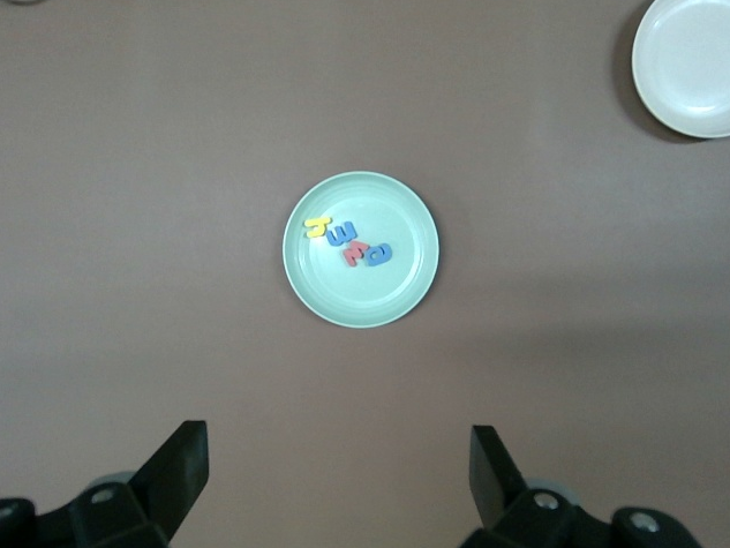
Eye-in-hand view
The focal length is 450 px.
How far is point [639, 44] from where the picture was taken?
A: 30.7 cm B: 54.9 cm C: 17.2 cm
B

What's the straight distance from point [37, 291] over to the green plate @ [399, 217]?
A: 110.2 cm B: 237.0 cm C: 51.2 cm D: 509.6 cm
C

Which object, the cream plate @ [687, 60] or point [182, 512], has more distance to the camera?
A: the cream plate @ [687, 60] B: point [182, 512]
A

